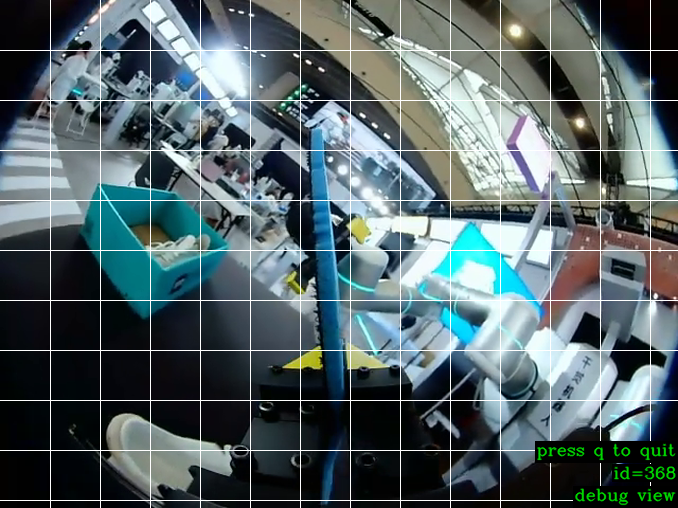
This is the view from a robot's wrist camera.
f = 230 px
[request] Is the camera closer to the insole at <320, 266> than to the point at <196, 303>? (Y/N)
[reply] Y
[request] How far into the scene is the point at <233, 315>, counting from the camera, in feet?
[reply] 2.0
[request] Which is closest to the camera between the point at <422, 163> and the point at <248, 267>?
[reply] point at <248, 267>
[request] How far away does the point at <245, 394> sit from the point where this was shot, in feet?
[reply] 1.3
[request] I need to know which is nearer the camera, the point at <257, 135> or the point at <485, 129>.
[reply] point at <485, 129>
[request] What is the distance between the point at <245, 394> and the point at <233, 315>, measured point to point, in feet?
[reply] 0.9
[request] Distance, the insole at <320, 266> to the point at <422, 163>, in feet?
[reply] 21.3
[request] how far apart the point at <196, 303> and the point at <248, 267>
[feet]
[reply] 6.9
